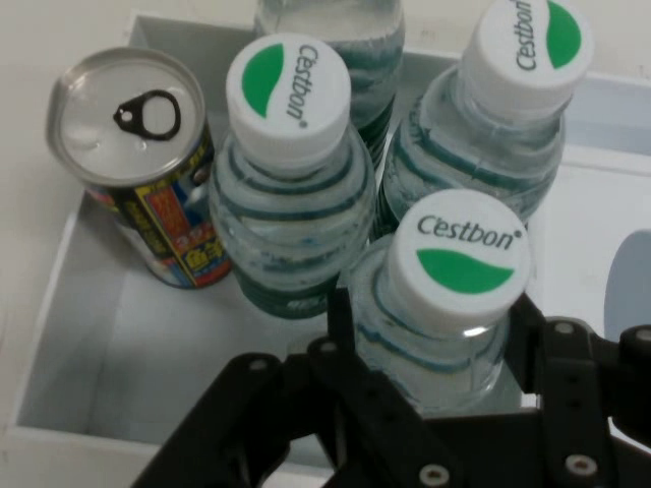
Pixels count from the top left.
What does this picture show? Seen from above, a light-coloured bin holds several clear plastic bottles with white and green caps and a colourful can, with a black gripper at the bottom of the view.
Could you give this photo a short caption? A black robotic gripper reaches for a C'estbon water bottle in a light-coloured bin.
Looking at this photo, is pixel (x=549, y=389) or the drink can seen at (x=127, y=113) farther from where the picture was taken? Reply in plain English. Of pixel (x=549, y=389) and the drink can seen at (x=127, y=113), the more distant from the viewpoint is the drink can seen at (x=127, y=113).
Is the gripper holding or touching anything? Its black fingers are around the nearest clear bottle with a white and green cap, though it's hard to tell whether they have a firm grip.
What's the camera's distance to pixel (x=596, y=297)? Round it. Reply in plain English. Measured from the camera, pixel (x=596, y=297) is 13 inches away.
So how far away from us is pixel (x=178, y=93) in this picture? Round it. Reply in plain English. Seen from the camera, pixel (x=178, y=93) lies at a depth of 8 inches.
